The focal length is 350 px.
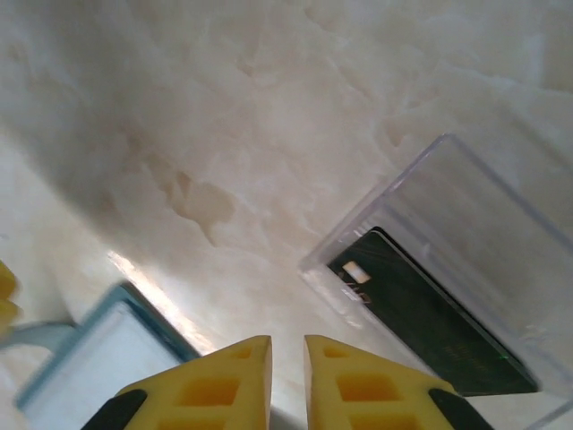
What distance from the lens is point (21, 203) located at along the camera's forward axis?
0.212 meters

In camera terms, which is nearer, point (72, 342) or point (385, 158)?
point (385, 158)

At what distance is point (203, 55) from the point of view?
7.63 inches

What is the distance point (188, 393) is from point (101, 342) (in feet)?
0.517

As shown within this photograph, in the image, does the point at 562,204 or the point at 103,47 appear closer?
the point at 562,204

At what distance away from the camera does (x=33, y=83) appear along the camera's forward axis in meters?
0.209

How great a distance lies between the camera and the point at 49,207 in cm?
20.9

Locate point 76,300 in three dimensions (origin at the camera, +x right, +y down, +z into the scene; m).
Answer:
(-0.125, 0.049, 0.208)

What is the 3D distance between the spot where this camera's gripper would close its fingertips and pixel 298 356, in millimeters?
105

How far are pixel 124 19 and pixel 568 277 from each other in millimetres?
274

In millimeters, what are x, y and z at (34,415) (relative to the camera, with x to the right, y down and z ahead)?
(-150, 117, 208)

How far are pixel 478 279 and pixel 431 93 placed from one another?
3.83 inches

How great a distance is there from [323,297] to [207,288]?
6.5cm

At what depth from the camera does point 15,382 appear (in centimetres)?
21.5

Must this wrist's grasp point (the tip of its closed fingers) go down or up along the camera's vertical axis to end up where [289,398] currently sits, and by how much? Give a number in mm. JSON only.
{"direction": "down", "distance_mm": 63}

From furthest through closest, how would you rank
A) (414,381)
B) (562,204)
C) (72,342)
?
(72,342), (562,204), (414,381)

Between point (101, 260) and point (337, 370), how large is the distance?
180 mm

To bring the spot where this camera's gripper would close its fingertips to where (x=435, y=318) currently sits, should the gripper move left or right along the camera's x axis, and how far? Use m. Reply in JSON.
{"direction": "right", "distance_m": 0.059}

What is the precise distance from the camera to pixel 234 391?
0.070 metres

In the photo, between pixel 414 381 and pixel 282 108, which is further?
pixel 282 108

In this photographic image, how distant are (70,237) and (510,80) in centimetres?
25.5

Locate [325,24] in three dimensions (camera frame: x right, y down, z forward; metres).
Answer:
(0.020, -0.102, 0.184)

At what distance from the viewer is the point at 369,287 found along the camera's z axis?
15.0cm

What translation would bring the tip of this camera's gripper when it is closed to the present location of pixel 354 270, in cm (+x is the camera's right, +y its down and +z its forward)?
(2.8, -1.3, 5.8)

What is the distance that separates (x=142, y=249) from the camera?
20.2 centimetres

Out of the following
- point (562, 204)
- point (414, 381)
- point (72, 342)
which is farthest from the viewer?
point (72, 342)

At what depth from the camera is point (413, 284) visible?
13.8cm
